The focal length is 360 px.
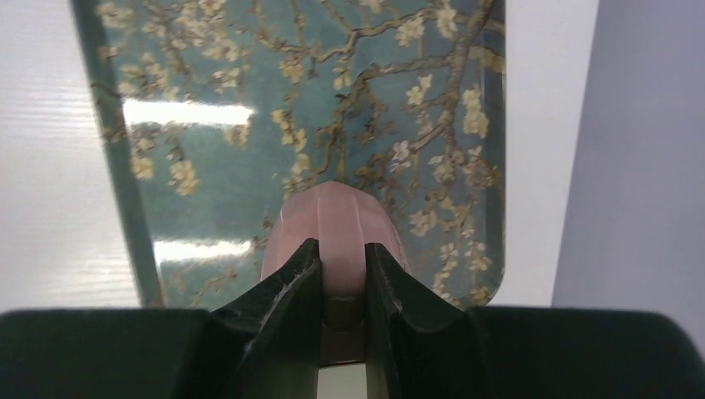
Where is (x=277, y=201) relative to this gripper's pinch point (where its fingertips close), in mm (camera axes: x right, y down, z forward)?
(-55, -15, 136)

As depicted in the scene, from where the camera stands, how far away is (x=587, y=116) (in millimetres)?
351

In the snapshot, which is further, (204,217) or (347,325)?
(204,217)

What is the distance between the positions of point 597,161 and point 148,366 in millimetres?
428

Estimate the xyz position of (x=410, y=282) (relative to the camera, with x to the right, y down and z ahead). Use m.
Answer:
(0.015, 0.022, 0.091)

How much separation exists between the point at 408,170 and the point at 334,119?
7.7 centimetres

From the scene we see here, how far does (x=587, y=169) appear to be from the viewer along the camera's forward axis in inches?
14.27

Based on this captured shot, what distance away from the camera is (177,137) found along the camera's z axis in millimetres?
260

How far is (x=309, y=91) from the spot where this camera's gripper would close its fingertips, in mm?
162

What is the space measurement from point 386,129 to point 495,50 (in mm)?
113

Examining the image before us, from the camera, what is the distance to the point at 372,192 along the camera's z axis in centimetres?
30.2

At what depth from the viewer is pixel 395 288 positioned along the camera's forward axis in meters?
0.09

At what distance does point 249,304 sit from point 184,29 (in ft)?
0.79

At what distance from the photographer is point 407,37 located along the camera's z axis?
28.4 cm

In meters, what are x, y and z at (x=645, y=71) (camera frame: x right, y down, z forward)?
(0.267, -0.114, 0.321)

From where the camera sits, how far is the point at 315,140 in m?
0.28

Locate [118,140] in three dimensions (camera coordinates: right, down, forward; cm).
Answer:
(-16.4, -4.1, 25.2)

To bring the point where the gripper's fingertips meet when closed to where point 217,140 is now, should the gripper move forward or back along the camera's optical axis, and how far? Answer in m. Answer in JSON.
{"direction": "forward", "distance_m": 0.117}

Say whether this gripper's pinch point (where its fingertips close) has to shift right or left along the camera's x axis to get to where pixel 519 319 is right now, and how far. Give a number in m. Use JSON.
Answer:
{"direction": "right", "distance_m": 0.018}

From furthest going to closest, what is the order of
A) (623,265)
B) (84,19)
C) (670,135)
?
1. (623,265)
2. (670,135)
3. (84,19)

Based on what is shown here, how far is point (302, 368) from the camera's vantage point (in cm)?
8.6

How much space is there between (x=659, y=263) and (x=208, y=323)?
398mm

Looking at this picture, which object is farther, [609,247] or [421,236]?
[609,247]

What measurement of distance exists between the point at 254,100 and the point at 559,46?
0.28 metres

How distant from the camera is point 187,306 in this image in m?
0.29

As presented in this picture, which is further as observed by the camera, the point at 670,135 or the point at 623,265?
the point at 623,265

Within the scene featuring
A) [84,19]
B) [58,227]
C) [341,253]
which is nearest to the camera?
[341,253]
